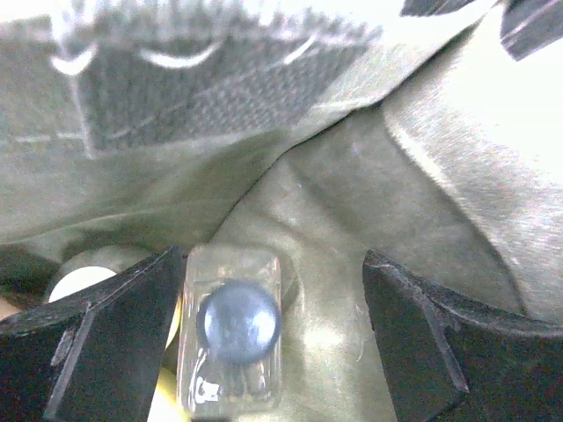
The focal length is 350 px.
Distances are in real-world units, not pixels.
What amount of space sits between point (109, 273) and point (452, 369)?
0.135 metres

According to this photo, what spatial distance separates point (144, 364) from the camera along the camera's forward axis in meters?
0.110

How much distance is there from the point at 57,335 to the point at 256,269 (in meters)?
0.103

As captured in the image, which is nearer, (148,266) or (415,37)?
(415,37)

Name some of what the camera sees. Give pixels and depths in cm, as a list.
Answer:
- white cap [84,275]: 14.6 cm
- dark cap [233,330]: 14.3 cm

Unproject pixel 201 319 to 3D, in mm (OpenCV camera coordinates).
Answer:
(-32, 45, 147)

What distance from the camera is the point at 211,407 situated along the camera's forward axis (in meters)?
0.147

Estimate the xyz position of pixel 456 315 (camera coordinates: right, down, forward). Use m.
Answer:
(0.041, 0.023, 0.078)

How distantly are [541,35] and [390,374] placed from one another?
0.100 metres

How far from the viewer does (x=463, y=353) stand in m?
0.069

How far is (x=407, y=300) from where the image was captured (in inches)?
3.89

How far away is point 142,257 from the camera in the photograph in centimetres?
18.0

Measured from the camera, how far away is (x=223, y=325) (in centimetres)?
14.4

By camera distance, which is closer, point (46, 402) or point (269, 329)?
point (46, 402)

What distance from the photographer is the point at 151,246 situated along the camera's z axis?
0.643 ft

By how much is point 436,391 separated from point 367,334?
0.065m

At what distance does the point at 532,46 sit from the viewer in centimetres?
6.3

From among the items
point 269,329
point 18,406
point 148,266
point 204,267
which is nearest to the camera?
point 18,406
